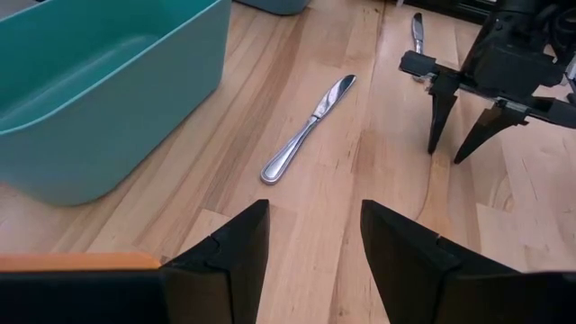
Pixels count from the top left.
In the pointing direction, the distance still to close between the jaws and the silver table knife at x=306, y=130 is 23.2 cm.
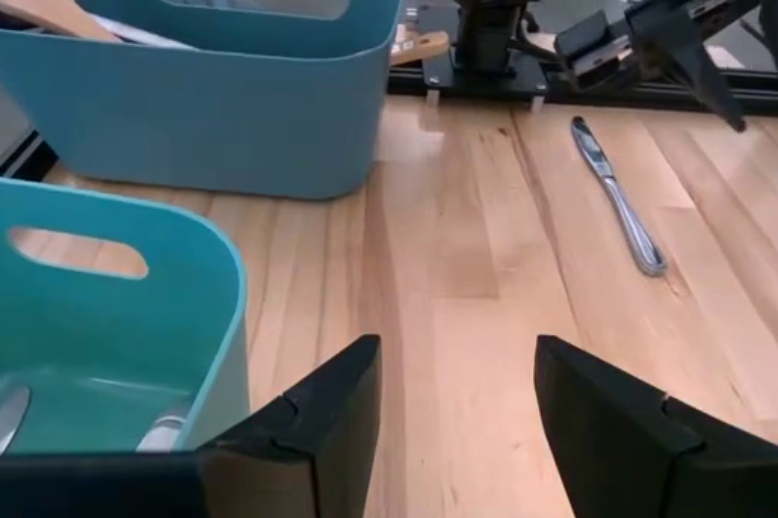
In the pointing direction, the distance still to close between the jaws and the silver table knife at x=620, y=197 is 30.0 cm.
